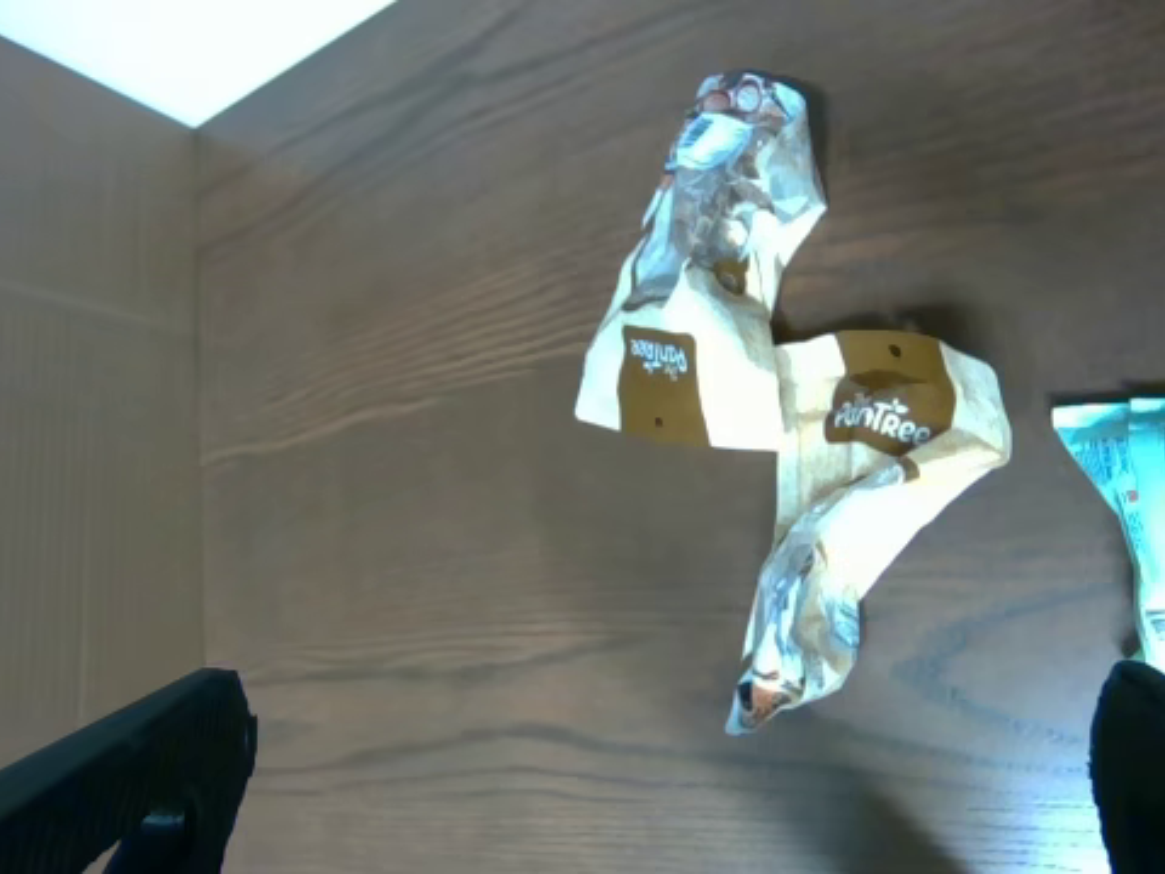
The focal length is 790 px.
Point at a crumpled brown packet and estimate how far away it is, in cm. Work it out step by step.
Pixel: (675, 377)
Endpoints: (672, 440), (746, 74)
Apparent size = sqrt((746 - 672)^2 + (440 - 74)^2) = 373 px
True size: about 22.0 cm
Depth = focal length * true size / apparent size = 790 * 22.0 / 373 = 46.6 cm
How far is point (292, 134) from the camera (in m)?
0.70
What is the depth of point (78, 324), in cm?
65.2
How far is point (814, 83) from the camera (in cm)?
46.3
